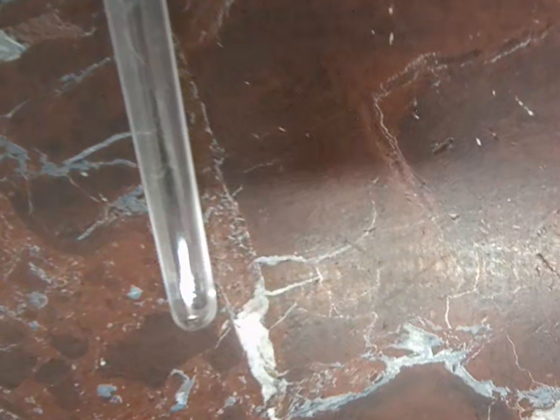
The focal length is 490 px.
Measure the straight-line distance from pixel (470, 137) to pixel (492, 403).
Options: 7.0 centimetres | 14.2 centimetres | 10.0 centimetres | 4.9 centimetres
10.0 centimetres
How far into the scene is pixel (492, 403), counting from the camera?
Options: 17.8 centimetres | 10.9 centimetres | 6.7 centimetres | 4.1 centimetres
17.8 centimetres
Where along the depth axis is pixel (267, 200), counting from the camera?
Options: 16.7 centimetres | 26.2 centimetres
16.7 centimetres
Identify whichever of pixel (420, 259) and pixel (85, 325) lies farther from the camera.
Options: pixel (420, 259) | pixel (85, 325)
pixel (85, 325)
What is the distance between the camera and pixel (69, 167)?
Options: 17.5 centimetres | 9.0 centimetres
17.5 centimetres
